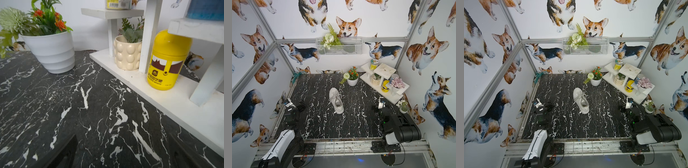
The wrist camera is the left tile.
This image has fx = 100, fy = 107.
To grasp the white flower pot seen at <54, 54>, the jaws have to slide left.
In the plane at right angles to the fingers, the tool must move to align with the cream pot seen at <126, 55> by 12 mm to the right and 32 mm up.
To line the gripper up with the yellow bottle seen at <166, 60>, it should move 87 mm to the right and 43 mm up.
